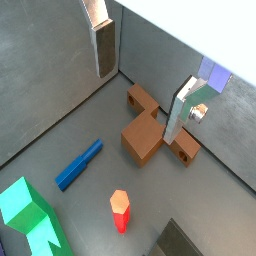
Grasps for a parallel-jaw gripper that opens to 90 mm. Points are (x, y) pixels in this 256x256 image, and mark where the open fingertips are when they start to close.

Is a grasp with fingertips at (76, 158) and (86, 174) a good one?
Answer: Yes

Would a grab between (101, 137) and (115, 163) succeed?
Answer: No

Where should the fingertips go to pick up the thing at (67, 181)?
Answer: [[74, 154], [84, 184]]

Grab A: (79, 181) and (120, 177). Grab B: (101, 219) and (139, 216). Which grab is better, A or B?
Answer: B

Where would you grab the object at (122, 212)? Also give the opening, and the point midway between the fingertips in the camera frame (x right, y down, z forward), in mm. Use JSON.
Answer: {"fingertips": [[103, 214], [136, 210]], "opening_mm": 43, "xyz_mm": [-6, 81, 203]}

